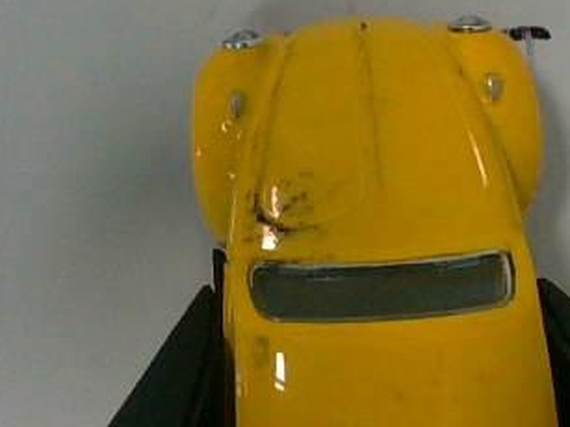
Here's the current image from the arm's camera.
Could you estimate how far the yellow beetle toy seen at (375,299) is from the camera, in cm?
Around 8.1 cm.
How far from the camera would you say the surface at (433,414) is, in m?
Around 0.076 m.
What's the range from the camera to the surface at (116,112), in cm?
Around 11.6 cm.
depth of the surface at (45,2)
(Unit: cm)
Around 11.8 cm.
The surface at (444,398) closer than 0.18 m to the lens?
Yes.
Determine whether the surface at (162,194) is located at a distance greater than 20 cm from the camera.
No.
